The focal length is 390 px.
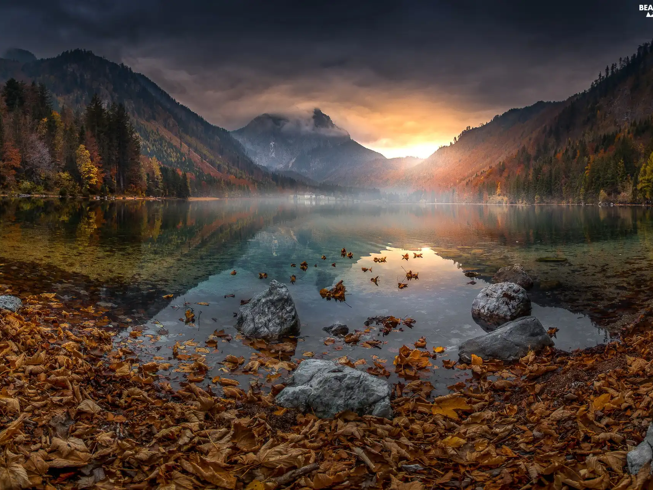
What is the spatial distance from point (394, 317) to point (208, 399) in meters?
8.38

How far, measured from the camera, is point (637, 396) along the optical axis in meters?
6.50

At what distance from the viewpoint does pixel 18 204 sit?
6983cm

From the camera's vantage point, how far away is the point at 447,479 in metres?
5.25

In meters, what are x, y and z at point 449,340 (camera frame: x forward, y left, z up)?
(12.73, -4.00, -3.13)

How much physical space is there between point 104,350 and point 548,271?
77.4ft

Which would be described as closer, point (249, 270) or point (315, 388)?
point (315, 388)

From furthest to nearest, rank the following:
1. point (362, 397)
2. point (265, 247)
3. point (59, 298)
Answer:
point (265, 247) → point (59, 298) → point (362, 397)

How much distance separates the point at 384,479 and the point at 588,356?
25.9 feet

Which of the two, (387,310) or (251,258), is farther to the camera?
(251,258)

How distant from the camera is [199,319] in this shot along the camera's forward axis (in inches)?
545

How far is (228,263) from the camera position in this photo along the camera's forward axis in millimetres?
25032

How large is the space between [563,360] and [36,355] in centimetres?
1244

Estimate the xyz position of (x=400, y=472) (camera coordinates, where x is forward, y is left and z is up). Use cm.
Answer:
(543, -103, -318)

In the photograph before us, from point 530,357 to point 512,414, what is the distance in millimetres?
3630

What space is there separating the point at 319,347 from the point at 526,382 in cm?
566

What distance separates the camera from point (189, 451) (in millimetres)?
5764

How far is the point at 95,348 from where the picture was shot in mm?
10096

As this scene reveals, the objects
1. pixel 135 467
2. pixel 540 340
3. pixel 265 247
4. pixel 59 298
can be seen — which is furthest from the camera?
pixel 265 247

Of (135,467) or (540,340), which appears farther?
(540,340)

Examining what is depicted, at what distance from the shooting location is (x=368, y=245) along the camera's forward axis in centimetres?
3595

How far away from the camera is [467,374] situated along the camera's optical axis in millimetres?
10113

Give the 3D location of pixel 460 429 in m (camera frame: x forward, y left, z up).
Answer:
(6.79, -2.34, -3.22)
